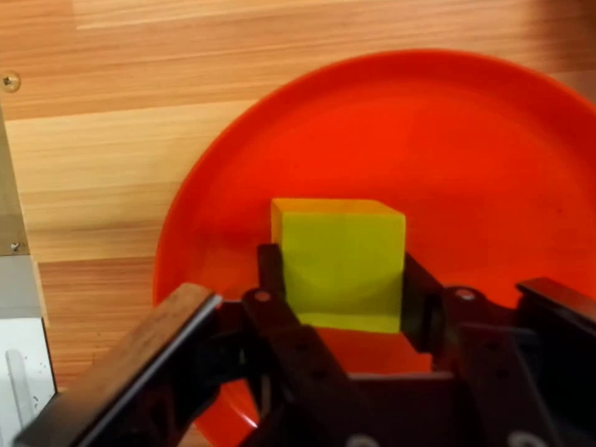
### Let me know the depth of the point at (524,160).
17.8 centimetres.

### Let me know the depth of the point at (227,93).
17.6 centimetres.

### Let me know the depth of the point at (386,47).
17.2 centimetres.

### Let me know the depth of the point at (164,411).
9.5 centimetres.

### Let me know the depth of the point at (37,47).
17.1 centimetres.

